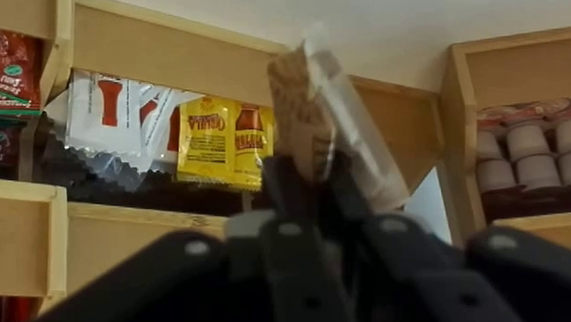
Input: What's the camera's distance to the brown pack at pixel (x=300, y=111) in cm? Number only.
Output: 16.4
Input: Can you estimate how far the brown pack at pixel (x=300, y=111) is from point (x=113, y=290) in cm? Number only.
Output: 7.4
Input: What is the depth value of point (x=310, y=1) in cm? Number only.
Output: 42.1
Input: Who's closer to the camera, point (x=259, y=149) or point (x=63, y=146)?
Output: point (x=63, y=146)
